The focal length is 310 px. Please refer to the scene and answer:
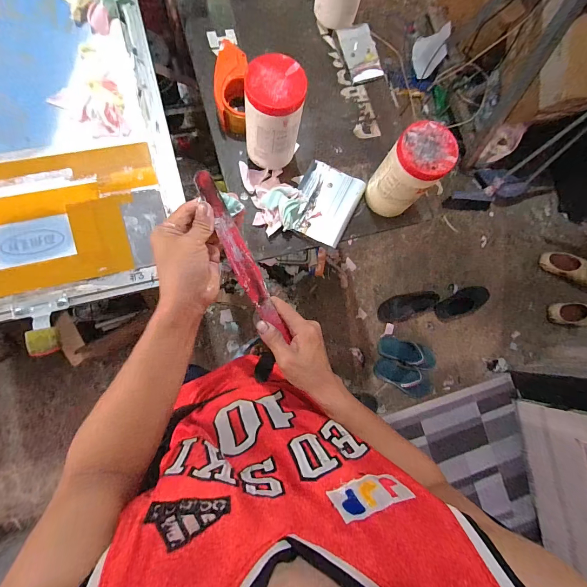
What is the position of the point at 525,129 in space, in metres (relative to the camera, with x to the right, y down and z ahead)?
(1.039, -0.735, 1.413)

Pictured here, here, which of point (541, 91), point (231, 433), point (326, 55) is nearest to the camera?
point (231, 433)

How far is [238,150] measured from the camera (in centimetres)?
62.8

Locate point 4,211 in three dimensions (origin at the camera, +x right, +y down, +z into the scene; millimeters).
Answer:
(-497, -141, 539)

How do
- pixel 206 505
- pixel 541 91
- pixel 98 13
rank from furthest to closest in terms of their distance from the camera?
pixel 541 91, pixel 98 13, pixel 206 505

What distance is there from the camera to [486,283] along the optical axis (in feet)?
5.280

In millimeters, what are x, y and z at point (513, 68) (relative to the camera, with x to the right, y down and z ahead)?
(936, -959, 1343)

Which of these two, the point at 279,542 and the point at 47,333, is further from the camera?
the point at 47,333

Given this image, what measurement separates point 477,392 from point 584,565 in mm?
653

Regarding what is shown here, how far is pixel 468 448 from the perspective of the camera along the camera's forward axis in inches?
55.97

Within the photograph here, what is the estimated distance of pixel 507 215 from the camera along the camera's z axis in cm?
166.1

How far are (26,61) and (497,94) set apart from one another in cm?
174.0

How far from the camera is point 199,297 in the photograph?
1.150 ft

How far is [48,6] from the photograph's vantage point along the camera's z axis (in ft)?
1.851

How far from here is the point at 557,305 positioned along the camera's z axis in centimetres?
162.8

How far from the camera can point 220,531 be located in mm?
243

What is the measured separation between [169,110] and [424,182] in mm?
1331

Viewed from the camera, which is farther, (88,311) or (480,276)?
(480,276)

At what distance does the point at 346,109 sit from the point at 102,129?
0.485 meters

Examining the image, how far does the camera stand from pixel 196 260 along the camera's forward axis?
339 mm

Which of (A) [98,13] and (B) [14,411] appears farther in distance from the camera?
(B) [14,411]

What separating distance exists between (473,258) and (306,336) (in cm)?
154.9

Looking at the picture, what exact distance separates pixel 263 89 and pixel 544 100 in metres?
1.406
